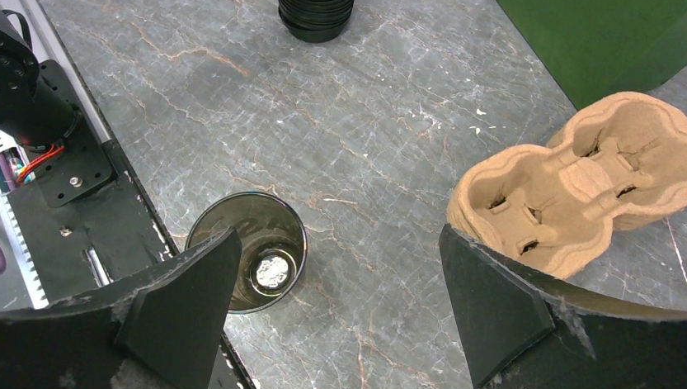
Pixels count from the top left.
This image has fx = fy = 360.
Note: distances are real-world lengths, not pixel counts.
line length pixel (547, 170) to pixel (121, 237) = 40 centimeters.
pixel (154, 106)-pixel (121, 237) closer to camera = Pixel (121, 237).
pixel (242, 205) z distance from camera = 28 centimeters.
depth order pixel (275, 111) vs pixel (214, 281) - farther = Pixel (275, 111).
pixel (223, 39) distance from viewpoint = 46 centimeters.
pixel (242, 205) to pixel (275, 111) dist = 17 centimeters.
estimated depth of pixel (547, 170) = 30 centimeters.
dist pixel (154, 106) to pixel (223, 39) = 12 centimeters.
